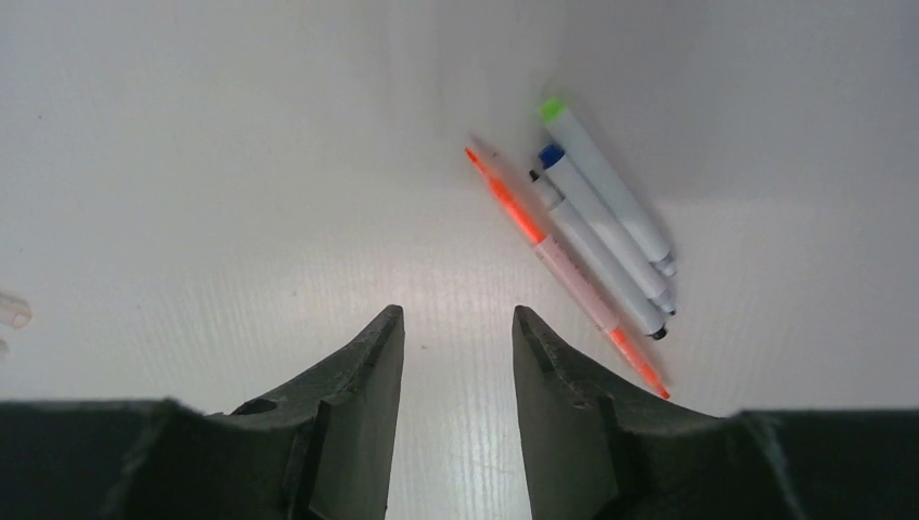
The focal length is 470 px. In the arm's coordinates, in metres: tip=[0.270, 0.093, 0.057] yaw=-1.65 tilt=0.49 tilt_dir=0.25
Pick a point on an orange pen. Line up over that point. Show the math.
Orange pen: at (546, 248)
Where the gripper would land: (479, 251)
Offset right in the image ≈ 0.028 m
Offset up in the image ≈ 0.004 m
Image right, in the arm's axes = (cos(yaw), sin(yaw)) = (cos(-1.65), sin(-1.65)) = (-0.079, -0.997)
Image up, in the arm's axes = (-sin(yaw), cos(yaw)) = (0.997, -0.079)
Move = offset right * image right + offset up * image up = 0.028 * (-0.079, -0.997) + 0.004 * (0.997, -0.079) = (0.002, -0.028) m
New position = tip + move = (0.270, 0.093) + (0.002, -0.028) = (0.272, 0.065) m
Length of the move = sqrt(0.002^2 + (-0.028)^2) = 0.028 m
Lined up to begin with (within 0.02 m)? 0.028 >= 0.02, so no
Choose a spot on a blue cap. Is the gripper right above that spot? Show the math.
Blue cap: at (549, 156)
Where the gripper would land: (479, 251)
Offset right in the image ≈ 0.026 m
Offset up in the image ≈ 0.041 m
Image right, in the arm's axes = (cos(yaw), sin(yaw)) = (cos(-1.65), sin(-1.65)) = (-0.079, -0.997)
Image up, in the arm's axes = (-sin(yaw), cos(yaw)) = (0.997, -0.079)
Move = offset right * image right + offset up * image up = 0.026 * (-0.079, -0.997) + 0.041 * (0.997, -0.079) = (0.039, -0.029) m
New position = tip + move = (0.270, 0.093) + (0.039, -0.029) = (0.309, 0.064) m
Length of the move = sqrt(0.039^2 + (-0.029)^2) = 0.049 m
Lined up (within 0.02 m)? 0.049 >= 0.02, so no
